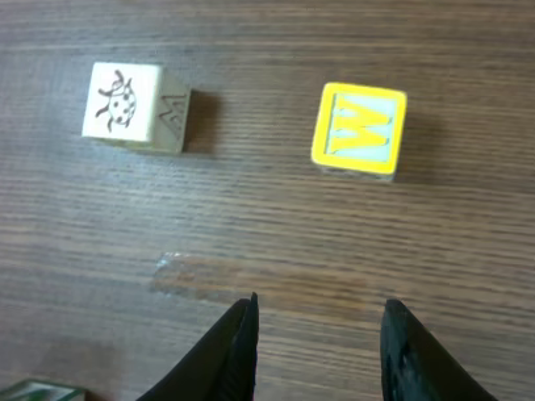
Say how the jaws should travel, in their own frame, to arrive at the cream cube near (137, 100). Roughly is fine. left by 3 inches / up by 1 inch / forward by 3 inches
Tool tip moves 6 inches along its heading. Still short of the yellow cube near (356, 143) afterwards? no
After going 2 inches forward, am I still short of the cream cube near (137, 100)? yes
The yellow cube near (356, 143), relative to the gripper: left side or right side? right
